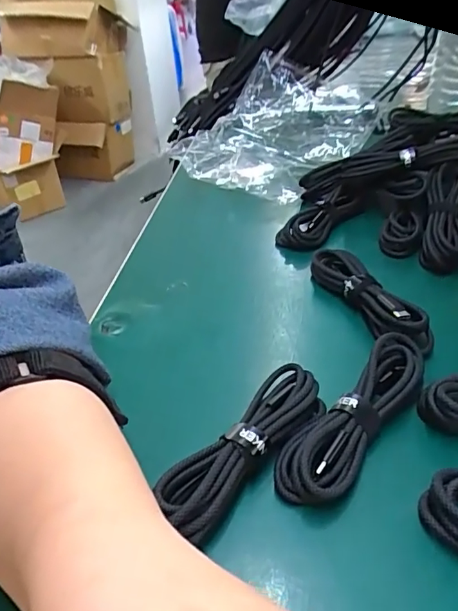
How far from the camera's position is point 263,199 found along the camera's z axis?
483mm

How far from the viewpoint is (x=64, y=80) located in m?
2.363

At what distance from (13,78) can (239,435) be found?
2.127 metres

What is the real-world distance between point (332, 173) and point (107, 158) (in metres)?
2.196

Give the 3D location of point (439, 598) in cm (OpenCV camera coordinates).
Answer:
(8.5, 11.9, 19.9)

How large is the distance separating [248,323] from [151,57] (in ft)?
8.141

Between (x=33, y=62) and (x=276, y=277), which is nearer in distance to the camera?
(x=276, y=277)

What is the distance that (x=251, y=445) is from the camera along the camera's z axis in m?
0.232

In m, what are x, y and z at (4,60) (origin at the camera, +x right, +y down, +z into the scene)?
(-0.991, -1.079, 2.160)

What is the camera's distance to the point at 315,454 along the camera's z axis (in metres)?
0.230

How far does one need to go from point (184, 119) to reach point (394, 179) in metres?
0.440

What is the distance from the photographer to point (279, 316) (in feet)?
1.141

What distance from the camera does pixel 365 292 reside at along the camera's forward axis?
0.326 metres

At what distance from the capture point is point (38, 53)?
213.6 cm

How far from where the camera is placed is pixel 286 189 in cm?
47.2

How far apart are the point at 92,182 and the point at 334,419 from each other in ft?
9.110

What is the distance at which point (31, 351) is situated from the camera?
0.687ft

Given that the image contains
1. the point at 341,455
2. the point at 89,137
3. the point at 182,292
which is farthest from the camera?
the point at 89,137

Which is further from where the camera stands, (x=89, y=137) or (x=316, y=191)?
(x=89, y=137)

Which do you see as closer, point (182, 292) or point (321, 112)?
point (182, 292)

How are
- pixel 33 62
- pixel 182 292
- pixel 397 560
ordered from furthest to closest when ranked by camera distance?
pixel 33 62 → pixel 182 292 → pixel 397 560

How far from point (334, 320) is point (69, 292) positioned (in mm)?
181

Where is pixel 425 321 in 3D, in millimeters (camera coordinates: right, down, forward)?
(119, 10, 297)
